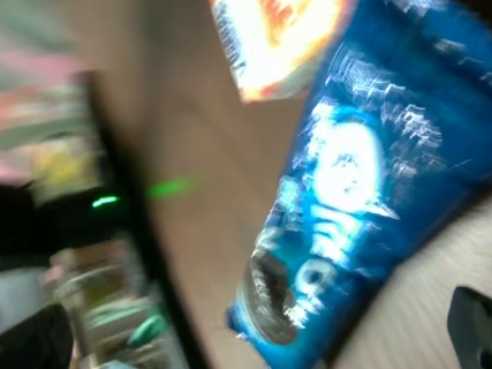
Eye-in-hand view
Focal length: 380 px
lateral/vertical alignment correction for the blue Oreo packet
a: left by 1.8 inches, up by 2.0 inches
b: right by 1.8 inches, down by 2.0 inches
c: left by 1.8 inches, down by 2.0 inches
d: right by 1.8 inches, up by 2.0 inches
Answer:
d
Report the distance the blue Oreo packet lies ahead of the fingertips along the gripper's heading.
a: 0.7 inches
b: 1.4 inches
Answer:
a
